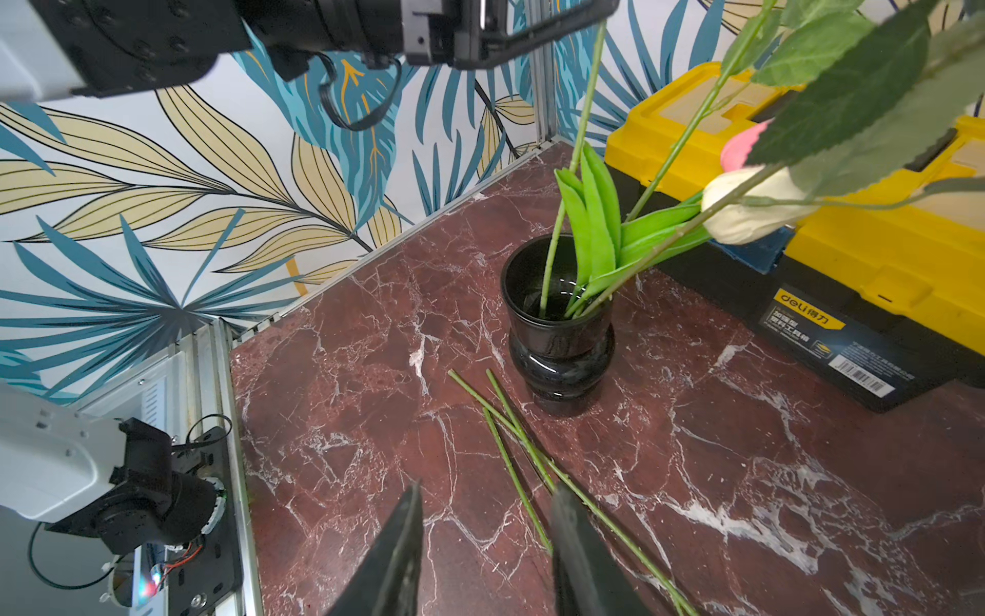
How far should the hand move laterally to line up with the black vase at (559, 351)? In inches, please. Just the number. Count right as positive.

+2.4

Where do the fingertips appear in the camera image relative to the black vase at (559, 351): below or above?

below

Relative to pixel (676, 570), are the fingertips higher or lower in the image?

higher

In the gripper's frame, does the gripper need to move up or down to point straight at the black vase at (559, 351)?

down

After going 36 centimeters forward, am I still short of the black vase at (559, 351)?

no

